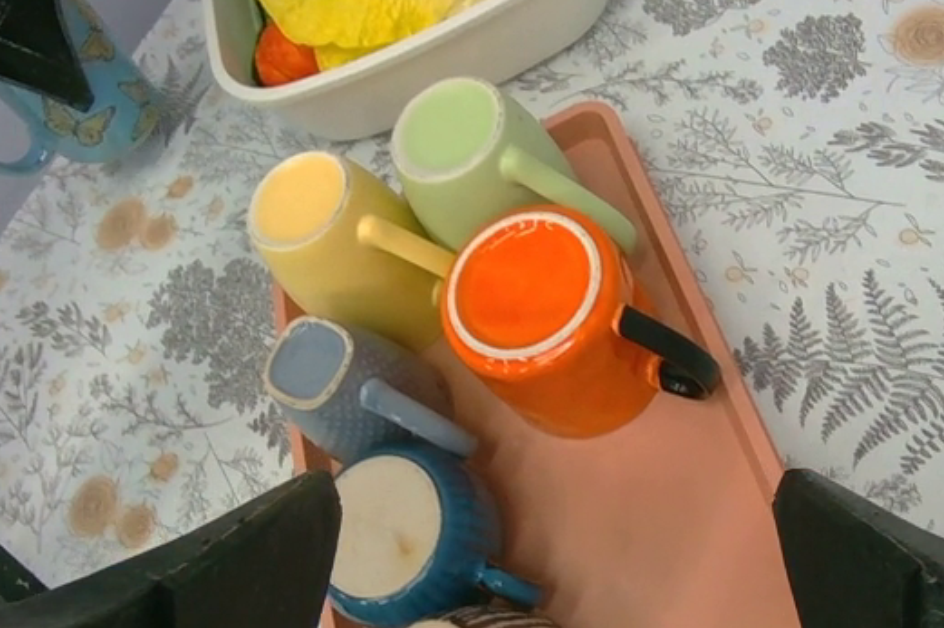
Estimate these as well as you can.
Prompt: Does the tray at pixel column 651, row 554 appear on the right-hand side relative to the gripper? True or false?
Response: true

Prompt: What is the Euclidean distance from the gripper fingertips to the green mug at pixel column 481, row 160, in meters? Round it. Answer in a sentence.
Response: The gap from the gripper tips to the green mug at pixel column 481, row 160 is around 0.23 m.

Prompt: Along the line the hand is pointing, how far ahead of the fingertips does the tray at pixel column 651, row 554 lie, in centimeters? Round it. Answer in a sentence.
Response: Along where the gripper points, the separation between its tips and the tray at pixel column 651, row 554 is 9 cm.

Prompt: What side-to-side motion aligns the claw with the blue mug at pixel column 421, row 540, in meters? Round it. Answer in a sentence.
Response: Taken left-right from the claw, the blue mug at pixel column 421, row 540 is located 0.06 m left.

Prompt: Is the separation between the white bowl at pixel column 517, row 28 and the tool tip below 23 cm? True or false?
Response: false

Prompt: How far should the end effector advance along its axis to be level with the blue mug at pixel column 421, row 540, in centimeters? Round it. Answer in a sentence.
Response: To be level with the blue mug at pixel column 421, row 540, the gripper must still advance 8 cm.

